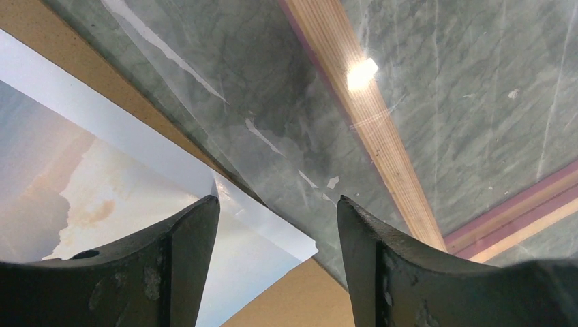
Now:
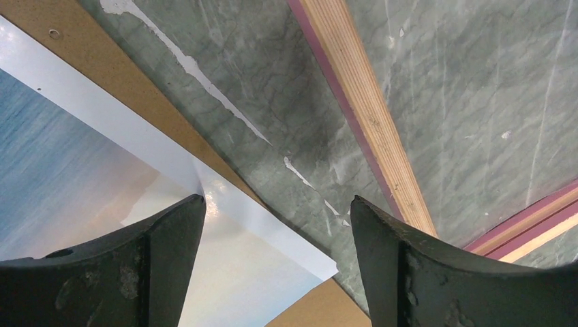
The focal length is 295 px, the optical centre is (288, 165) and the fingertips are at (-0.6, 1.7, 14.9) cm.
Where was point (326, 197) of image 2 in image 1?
[300, 167]
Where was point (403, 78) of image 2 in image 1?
[385, 20]
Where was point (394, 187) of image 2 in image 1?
[374, 152]
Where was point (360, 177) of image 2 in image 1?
[339, 144]
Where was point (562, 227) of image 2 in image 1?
[577, 204]
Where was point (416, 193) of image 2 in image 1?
[402, 161]
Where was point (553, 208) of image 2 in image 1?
[569, 182]
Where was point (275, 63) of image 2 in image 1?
out of view
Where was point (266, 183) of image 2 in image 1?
[227, 150]
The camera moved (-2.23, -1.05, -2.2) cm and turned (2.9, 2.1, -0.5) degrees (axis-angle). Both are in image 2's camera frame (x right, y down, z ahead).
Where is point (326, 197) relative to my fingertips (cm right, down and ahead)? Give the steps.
In image 1: (300, 167)
Lens distortion: small
With the camera's turn undone = (300, 167) rotated by (-2.9, -2.1, 0.5) degrees = (289, 182)
Disparity in x = 289 − 326 = -37 px
Pixels from centre = 289 − 288 = 1 px
Depth = (focal length × move right − pixels from centre × move ahead) / disparity = (295 × (-2.23) − 1 × (-2.2)) / (-37) = (-657.85 − (-2.2)) / (-37) = -655.65 / (-37) = 17.7 cm
Right of the camera = (x − centre x) × depth / focal length = (326 − 288) × 17.7 / 295 = 2.3 cm
Down from the camera = (y − centre y) × depth / focal length = (197 − 165) × 17.7 / 295 = 1.9 cm
From the fingertips = (right, down, depth) − fingertips = (2.3, 1.9, 17.7) − (-0.6, 1.7, 14.9) = (2.9, 0.2, 2.8) cm
Is that point where the fingertips would close? no
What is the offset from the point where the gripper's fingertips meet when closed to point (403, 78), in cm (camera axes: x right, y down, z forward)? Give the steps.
In image 1: (385, 20)
Lens distortion: small
With the camera's turn undone = (385, 20) rotated by (-2.9, -2.1, 0.5) degrees = (372, 40)
Disparity in y = 40 − 78 = -38 px
Pixels from centre = 40 − 165 = -125 px
Depth = (focal length × move down − pixels from centre × move ahead) / disparity = (295 × (-1.05) − (-125) × (-2.2)) / (-38) = (-309.75 − 275) / (-38) = -584.75 / (-38) = 15.4 cm
Right of the camera = (x − centre x) × depth / focal length = (403 − 288) × 15.4 / 295 = 6.0 cm
Down from the camera = (y − centre y) × depth / focal length = (78 − 165) × 15.4 / 295 = -4.5 cm
From the fingertips = (right, down, depth) − fingertips = (6.0, -4.5, 15.4) − (-0.6, 1.7, 14.9) = (6.6, -6.2, 0.5) cm
Is that point where the fingertips would close? no
